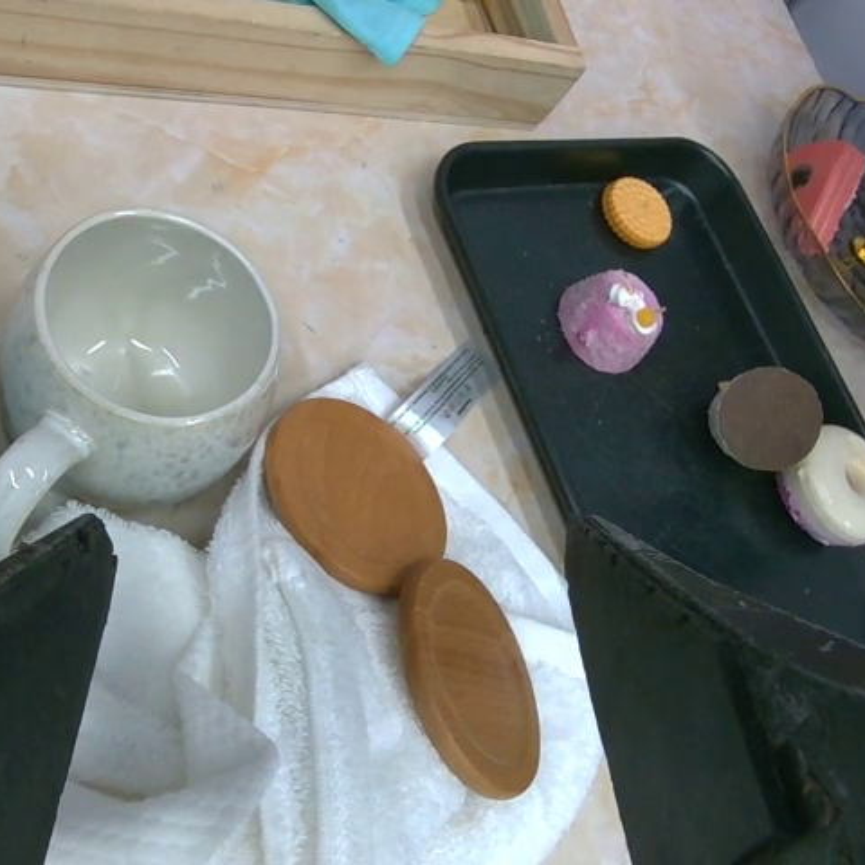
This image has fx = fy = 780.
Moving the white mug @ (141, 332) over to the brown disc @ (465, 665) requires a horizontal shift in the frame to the right.
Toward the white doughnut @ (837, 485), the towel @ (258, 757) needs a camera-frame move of 29.5 cm to the right, 5.4 cm up and 22.5 cm forward.
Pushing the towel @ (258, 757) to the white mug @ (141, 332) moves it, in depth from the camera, farther
